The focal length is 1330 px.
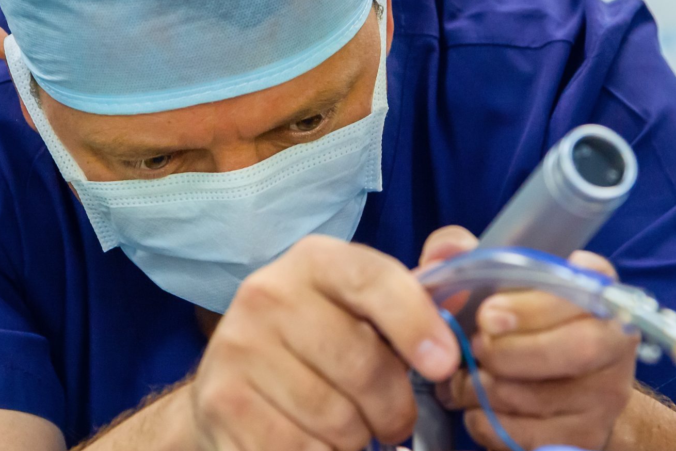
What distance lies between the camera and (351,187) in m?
1.22

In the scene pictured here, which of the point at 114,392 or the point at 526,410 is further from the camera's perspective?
the point at 114,392

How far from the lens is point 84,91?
1.10 m

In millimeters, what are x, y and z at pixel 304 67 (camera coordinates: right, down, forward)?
(-28, -131, 1096)

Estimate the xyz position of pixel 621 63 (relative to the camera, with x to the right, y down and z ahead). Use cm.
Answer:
(30, -17, 140)

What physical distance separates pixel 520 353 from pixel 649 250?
488mm

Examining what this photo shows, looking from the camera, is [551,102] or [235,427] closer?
[235,427]

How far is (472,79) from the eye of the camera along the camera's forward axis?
4.63 ft

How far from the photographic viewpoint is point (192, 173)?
3.66 feet

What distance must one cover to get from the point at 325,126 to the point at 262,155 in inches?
2.6

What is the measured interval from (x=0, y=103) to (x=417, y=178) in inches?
17.4

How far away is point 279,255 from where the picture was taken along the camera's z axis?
122 cm

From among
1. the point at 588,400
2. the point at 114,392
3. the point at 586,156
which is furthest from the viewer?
the point at 114,392

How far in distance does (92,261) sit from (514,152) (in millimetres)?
447

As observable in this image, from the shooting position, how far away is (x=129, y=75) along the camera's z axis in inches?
41.9

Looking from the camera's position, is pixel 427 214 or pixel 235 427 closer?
pixel 235 427

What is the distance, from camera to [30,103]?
47.8 inches

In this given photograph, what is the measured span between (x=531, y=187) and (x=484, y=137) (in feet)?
2.16

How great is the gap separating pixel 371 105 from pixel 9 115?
0.39 meters

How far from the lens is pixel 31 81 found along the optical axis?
120 cm

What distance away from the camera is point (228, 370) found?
2.73ft

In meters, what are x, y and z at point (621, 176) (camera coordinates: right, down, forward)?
(0.15, -0.03, 0.73)

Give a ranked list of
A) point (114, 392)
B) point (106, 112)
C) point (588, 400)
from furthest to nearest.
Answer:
point (114, 392) > point (106, 112) > point (588, 400)
